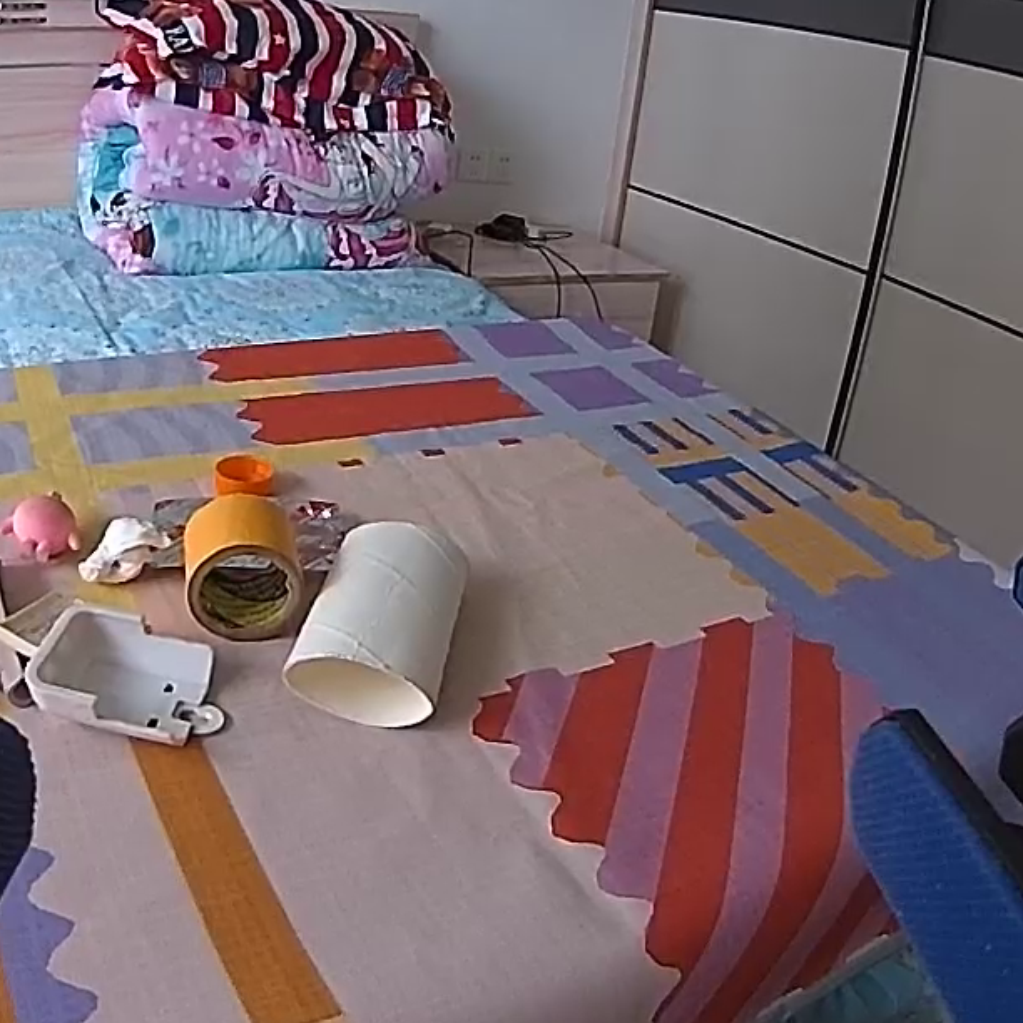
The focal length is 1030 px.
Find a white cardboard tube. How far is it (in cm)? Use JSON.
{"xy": [366, 659], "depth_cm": 36.1}
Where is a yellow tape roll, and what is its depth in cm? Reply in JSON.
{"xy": [246, 592], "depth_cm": 42.0}
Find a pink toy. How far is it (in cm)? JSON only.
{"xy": [42, 524], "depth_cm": 42.7}
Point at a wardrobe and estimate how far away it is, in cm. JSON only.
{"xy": [988, 19], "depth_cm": 168.5}
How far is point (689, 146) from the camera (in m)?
2.439
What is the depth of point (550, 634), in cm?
43.5
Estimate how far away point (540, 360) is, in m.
0.727
